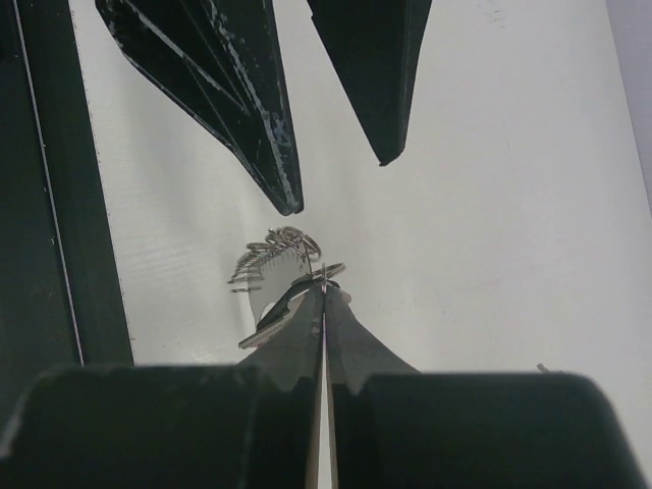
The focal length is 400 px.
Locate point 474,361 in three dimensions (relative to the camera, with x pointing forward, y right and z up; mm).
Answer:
(437, 162, -123)

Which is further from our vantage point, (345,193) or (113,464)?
(345,193)

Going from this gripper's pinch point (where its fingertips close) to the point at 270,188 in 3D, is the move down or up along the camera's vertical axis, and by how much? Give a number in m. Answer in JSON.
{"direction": "up", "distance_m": 0.038}

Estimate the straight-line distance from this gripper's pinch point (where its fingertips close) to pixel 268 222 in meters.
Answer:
0.22

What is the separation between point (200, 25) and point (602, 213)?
1.954 ft

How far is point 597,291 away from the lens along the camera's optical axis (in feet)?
1.72

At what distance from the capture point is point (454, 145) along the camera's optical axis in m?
0.45

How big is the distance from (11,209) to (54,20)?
0.15 meters

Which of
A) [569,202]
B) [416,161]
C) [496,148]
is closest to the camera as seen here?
[416,161]

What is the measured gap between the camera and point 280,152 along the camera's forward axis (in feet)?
0.39

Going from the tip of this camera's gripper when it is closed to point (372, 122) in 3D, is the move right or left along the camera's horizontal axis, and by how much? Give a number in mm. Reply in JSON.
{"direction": "right", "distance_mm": 19}

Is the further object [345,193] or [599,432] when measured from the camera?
[345,193]

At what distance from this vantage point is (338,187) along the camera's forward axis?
39.2 cm

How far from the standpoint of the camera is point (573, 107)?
0.54m

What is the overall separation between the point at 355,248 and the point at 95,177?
233 millimetres

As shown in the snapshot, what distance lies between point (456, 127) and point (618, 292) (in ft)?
1.09

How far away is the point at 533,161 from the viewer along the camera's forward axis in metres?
0.50

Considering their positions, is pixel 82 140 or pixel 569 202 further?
pixel 569 202

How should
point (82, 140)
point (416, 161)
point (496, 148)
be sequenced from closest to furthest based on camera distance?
point (82, 140) → point (416, 161) → point (496, 148)

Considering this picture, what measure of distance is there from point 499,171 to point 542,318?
7.31 inches

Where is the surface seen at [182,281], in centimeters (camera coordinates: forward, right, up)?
(33.0, -12.0, -2.7)

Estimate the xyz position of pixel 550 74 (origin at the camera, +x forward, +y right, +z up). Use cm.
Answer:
(52.5, 29.8, 23.3)

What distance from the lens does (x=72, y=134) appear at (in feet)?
1.01

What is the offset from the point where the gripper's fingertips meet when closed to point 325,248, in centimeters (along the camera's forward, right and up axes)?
(23.2, 0.0, 1.9)

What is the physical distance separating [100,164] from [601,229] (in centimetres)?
59.9

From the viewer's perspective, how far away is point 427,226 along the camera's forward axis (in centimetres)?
42.8

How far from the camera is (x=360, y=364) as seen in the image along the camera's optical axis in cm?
7.7
